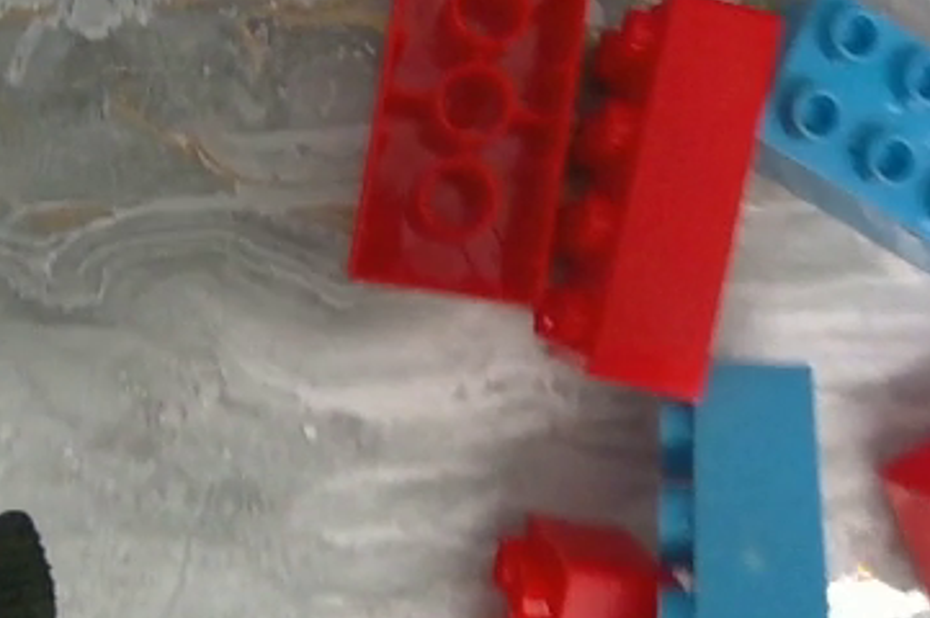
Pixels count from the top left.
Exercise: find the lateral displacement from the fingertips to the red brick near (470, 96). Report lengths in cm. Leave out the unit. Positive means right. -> -0.7
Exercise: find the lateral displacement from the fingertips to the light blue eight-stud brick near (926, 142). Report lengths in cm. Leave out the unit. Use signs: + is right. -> 7.5
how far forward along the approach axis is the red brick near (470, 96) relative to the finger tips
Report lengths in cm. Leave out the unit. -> 9.2
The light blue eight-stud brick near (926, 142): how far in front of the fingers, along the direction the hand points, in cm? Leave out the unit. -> 10.1
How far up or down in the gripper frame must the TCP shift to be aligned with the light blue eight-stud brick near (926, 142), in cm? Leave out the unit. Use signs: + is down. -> -0.3
